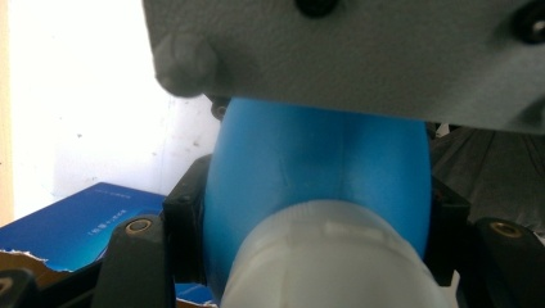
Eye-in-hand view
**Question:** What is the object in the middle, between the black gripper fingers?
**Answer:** It looks like a blue bottle with a white cap.

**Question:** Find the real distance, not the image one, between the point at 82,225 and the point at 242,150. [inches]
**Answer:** Around 11.1 inches, point to point.

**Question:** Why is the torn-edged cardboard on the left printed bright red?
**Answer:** It's actually printed blue, not red.

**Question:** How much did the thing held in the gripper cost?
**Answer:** I can't tell its price from the photo.

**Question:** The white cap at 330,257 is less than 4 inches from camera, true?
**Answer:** yes

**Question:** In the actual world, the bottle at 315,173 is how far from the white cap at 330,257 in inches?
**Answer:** The distance is about 0.9 inches.

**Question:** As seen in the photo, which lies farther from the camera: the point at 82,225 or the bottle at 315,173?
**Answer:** It's the point at 82,225.

